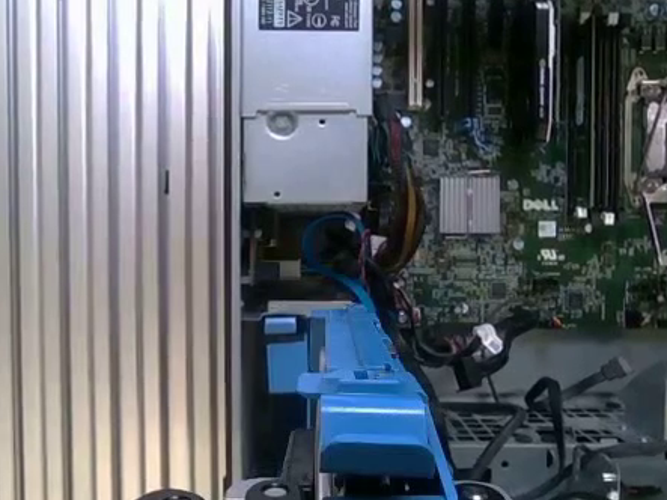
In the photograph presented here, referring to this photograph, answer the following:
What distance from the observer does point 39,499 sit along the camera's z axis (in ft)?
1.512

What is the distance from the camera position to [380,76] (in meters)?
0.439

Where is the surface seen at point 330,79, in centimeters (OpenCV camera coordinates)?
(-0.2, -8.5, 29.9)

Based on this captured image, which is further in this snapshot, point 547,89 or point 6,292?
point 6,292

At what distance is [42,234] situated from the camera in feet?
1.519

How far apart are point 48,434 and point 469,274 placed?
353mm

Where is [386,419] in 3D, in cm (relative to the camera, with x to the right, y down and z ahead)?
(0.9, 3.0, 10.6)

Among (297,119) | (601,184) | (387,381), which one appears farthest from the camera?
(601,184)

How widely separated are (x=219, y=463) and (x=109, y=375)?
0.367ft

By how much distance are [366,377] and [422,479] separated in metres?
0.031

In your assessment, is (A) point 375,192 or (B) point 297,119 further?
(A) point 375,192

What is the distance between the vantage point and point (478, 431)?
39.7 centimetres

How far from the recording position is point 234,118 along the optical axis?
29.4 centimetres

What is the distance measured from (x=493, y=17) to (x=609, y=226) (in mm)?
176

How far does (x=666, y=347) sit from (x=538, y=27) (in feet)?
0.863

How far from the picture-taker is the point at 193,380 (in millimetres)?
465

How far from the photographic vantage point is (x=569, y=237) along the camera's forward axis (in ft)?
1.472

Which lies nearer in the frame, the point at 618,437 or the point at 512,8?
the point at 618,437

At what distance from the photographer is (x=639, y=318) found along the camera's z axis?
0.444 metres

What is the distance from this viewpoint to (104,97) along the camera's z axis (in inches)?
18.21

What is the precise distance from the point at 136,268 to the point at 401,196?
0.225 meters

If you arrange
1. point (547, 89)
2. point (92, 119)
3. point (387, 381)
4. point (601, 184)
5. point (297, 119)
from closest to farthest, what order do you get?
point (387, 381) → point (297, 119) → point (547, 89) → point (601, 184) → point (92, 119)

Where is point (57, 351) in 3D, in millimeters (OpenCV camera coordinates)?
(-219, 81, 461)
